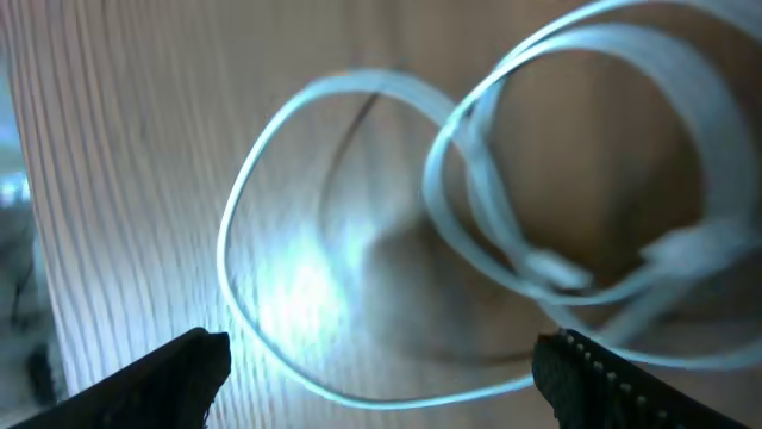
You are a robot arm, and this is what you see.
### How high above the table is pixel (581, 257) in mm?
about 0 millimeters

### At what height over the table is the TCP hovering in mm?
about 57 millimeters

